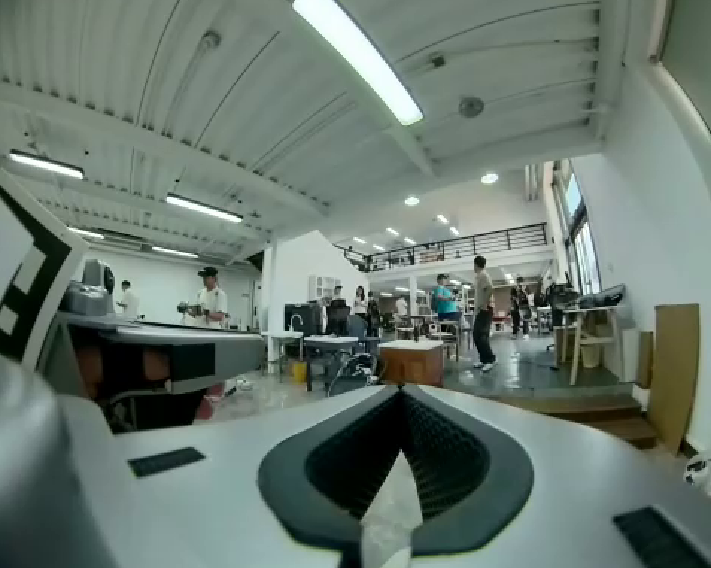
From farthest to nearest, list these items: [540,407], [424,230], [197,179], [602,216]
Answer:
[424,230]
[197,179]
[602,216]
[540,407]

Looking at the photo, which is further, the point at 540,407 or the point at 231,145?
the point at 231,145

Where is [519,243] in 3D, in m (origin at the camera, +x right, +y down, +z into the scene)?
(3.820, -0.942, 4.366)

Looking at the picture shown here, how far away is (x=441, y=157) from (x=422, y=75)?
3.585 ft

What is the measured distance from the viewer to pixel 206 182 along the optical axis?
2.81 meters

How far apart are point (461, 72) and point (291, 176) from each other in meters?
2.26

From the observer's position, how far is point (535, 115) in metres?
1.35

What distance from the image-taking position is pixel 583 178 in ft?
6.23

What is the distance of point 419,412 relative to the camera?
0.09 m

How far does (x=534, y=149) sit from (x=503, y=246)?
3519 millimetres

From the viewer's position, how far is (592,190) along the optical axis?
1727mm

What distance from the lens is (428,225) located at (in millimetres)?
4871

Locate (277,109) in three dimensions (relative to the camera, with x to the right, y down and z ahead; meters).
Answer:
(-0.748, -1.524, 1.693)

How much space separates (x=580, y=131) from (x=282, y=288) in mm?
4977

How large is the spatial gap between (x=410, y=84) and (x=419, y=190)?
1273 mm

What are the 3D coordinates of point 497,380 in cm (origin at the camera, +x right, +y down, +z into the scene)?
(156.9, 113.9, 214.0)

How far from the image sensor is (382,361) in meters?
2.21

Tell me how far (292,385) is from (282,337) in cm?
95.6

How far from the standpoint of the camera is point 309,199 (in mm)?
3304

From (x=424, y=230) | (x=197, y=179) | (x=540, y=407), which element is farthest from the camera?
(x=424, y=230)

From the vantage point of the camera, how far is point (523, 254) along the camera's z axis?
4.32 metres

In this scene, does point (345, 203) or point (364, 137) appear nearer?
point (364, 137)
